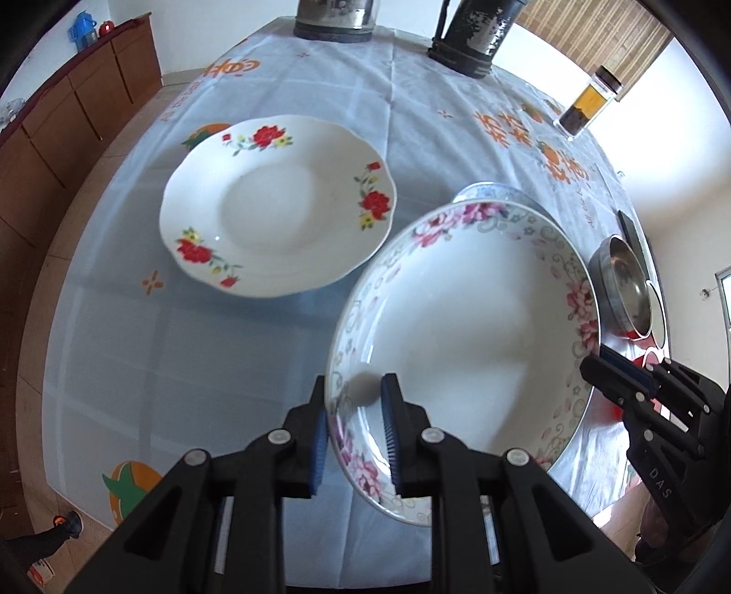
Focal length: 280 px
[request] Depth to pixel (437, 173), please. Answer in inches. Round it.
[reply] 10
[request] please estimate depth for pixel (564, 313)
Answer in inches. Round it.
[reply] 6
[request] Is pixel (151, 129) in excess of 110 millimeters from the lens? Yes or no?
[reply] Yes.
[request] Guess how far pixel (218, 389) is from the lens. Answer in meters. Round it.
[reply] 0.16
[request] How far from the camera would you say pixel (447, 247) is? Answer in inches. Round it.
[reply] 5
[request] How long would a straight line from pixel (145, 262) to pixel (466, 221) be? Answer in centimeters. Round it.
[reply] 23
